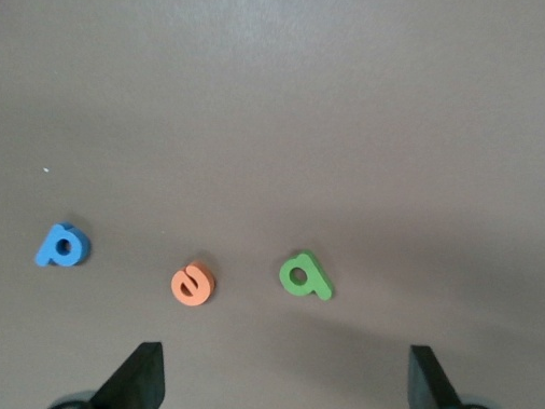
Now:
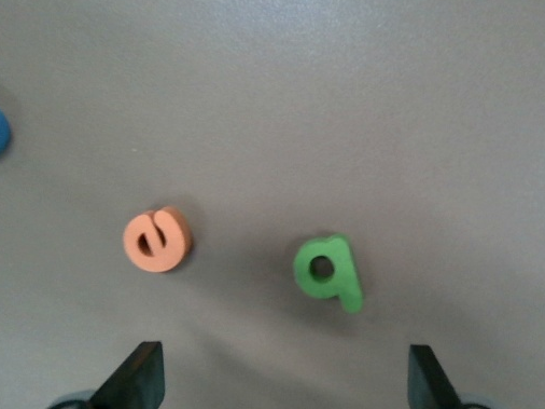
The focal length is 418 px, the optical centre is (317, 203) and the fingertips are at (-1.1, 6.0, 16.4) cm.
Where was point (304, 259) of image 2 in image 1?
[285, 272]
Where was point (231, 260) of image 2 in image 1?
[241, 285]
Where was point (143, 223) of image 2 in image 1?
[181, 276]
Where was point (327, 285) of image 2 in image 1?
[305, 285]
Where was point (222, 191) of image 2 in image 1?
[223, 242]
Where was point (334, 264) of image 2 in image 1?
[305, 271]
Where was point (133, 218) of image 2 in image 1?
[174, 274]
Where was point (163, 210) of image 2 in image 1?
[190, 265]
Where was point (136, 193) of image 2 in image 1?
[172, 258]
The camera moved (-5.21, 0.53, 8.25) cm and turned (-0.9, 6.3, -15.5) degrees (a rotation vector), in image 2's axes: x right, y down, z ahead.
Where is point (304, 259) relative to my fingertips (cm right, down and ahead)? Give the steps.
In image 1: (285, 272)
Lens distortion: small
Without the rotation = (285, 272) rotated by (0.9, -6.3, 15.5) degrees = (222, 249)
Shift in x = 222 − 304 = -82 px
Pixels from centre = 222 − 317 = -95 px
Depth = (focal length × move right − pixels from centre × move ahead) / shift = (418 × (-5.21) − (-95) × 8.25) / (-82) = (-2177.78 − (-783.75)) / (-82) = -1394.03 / (-82) = 17.0 cm
Right of the camera = (x − centre x) × depth / focal length = (304 − 317) × 17.0 / 418 = -0.5 cm
Down from the camera = (y − centre y) × depth / focal length = (259 − 203) × 17.0 / 418 = 2.3 cm
From the fingertips = (right, down, depth) − fingertips = (-0.5, 2.3, 17.0) − (-1.1, 6.0, 16.4) = (0.6, -3.7, 0.6) cm
Between the fingers? no
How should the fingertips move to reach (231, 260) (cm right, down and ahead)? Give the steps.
In image 1: (241, 285)
Lens distortion: small
Without the rotation = (241, 285) rotated by (0.9, -6.3, 15.5) degrees = (174, 250)
Shift in x = 174 − 231 = -57 px
Pixels from centre = 174 − 317 = -143 px
Depth = (focal length × move right − pixels from centre × move ahead) / shift = (418 × (-5.21) − (-143) × 8.25) / (-57) = (-2177.78 − (-1179.75)) / (-57) = -998.03 / (-57) = 17.5 cm
Right of the camera = (x − centre x) × depth / focal length = (231 − 317) × 17.5 / 418 = -3.6 cm
Down from the camera = (y − centre y) × depth / focal length = (260 − 203) × 17.5 / 418 = 2.4 cm
From the fingertips = (right, down, depth) − fingertips = (-3.6, 2.4, 17.5) − (-1.1, 6.0, 16.4) = (-2.5, -3.6, 1.1) cm
Between the fingers? no
